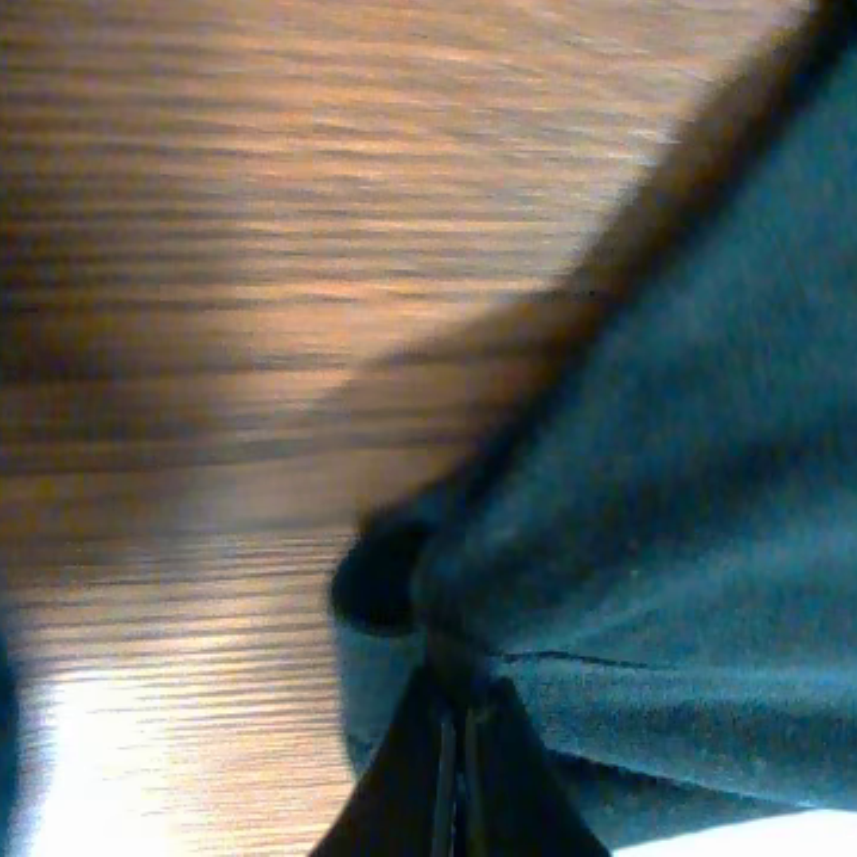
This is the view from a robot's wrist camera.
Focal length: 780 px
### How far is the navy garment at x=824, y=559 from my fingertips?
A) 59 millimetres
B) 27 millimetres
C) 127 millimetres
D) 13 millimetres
A)

